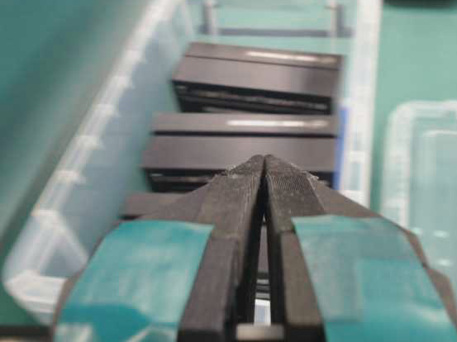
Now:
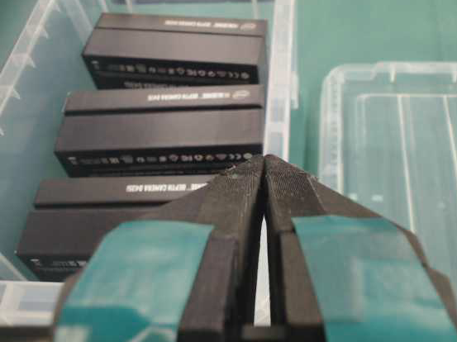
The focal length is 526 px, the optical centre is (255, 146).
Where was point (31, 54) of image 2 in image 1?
[132, 77]
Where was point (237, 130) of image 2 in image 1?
[311, 157]
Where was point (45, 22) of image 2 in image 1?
[141, 48]
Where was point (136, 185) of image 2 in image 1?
hidden
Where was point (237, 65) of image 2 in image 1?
[313, 96]
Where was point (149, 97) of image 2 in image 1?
[229, 122]
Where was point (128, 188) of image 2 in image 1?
hidden
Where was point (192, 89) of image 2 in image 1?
[271, 117]
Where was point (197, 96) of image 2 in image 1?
[275, 123]
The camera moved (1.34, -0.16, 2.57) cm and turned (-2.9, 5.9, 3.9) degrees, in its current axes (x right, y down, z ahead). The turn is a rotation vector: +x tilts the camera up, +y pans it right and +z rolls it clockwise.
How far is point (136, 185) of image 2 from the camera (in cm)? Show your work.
Match in image 1: hidden, so can't triangulate
Depth by eye: about 34.2 cm
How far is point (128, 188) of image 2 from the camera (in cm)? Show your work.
Match in image 1: hidden, so can't triangulate
Depth by eye: about 34.1 cm
